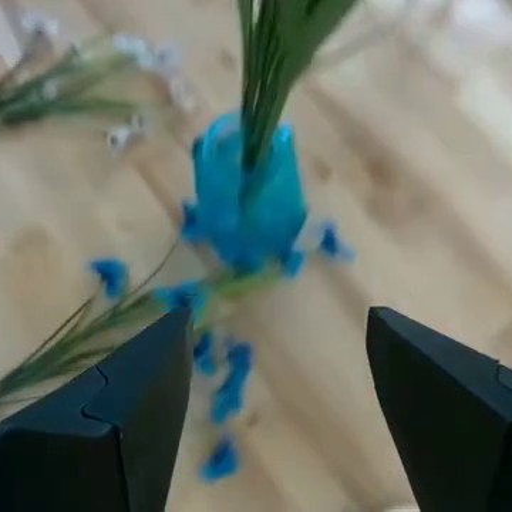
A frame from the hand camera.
the vase at x=248, y=192 distance along gripper axis ... 0.17 m
the vase at x=248, y=192 offset left or right ... 0.01 m left
